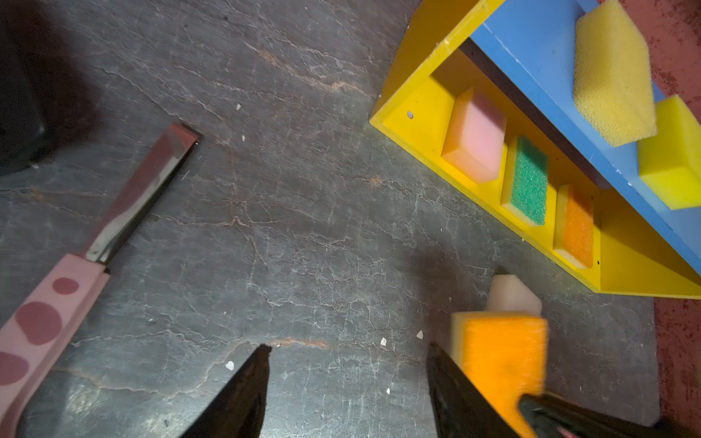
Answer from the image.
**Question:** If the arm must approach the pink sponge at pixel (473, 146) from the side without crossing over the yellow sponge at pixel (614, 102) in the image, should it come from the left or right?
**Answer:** left

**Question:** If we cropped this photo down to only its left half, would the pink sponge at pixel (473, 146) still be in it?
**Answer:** no

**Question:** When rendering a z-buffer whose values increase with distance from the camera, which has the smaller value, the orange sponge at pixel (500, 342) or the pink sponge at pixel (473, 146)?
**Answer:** the orange sponge

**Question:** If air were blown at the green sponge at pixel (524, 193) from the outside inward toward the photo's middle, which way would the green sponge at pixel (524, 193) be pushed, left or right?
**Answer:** left

